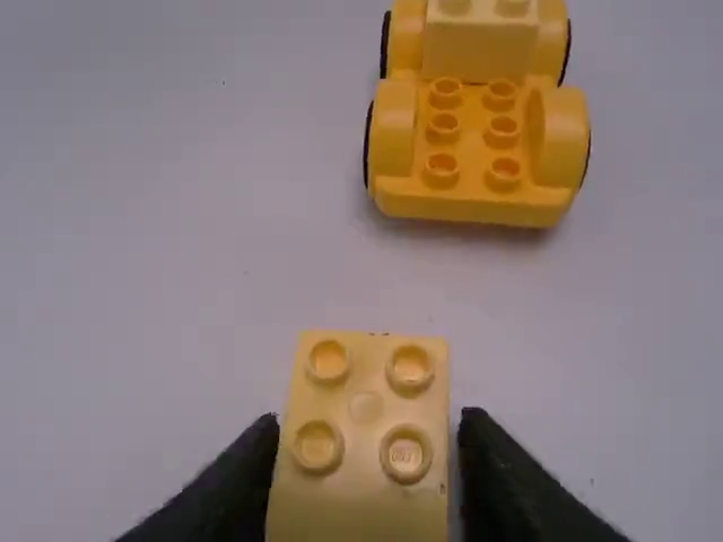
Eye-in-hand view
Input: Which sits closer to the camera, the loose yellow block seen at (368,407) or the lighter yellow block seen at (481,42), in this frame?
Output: The closer one is the loose yellow block.
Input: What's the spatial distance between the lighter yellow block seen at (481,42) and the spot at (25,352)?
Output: roughly 15.1 centimeters
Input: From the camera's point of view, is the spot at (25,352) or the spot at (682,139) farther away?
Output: The spot at (682,139).
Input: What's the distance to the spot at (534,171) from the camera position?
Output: Depth: 11.3 centimeters.
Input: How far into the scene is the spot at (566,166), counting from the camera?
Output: That's 11.0 centimeters.
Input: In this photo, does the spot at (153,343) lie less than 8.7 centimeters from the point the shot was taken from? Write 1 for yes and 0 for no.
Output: 0
